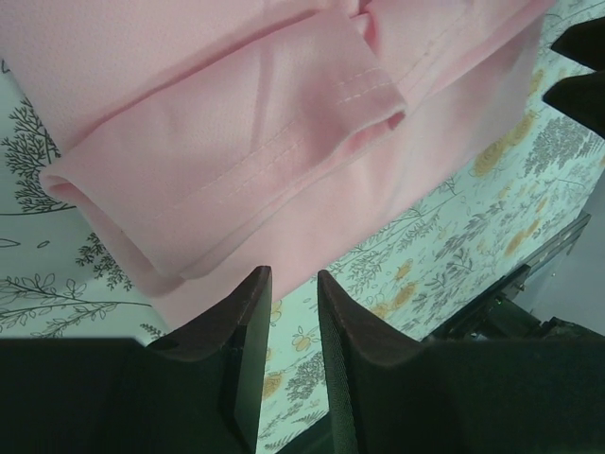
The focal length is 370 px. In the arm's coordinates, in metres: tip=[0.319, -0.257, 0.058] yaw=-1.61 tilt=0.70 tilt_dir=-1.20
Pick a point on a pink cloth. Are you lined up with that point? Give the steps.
Pink cloth: pixel (236, 136)
Spot straight below the gripper: (258, 245)
Offset right in the picture ≈ -0.011 m
Offset up in the picture ≈ 0.057 m
Picture right, in the arm's axes = (cos(yaw), sin(yaw)) = (cos(-1.61), sin(-1.61)) = (-0.039, -0.999)
Picture up, in the arm's axes = (-sin(yaw), cos(yaw)) = (0.999, -0.039)
Move = offset right × picture right + offset up × picture up = -0.011 × (-0.039, -0.999) + 0.057 × (0.999, -0.039) = (0.057, 0.009) m
Target = tip + move = (0.319, -0.257) + (0.057, 0.009) = (0.376, -0.248) m
Distance to move = √(0.057² + 0.009²) = 0.058 m
Lined up (within 0.02 m)? 0.058 ≥ 0.02, so no
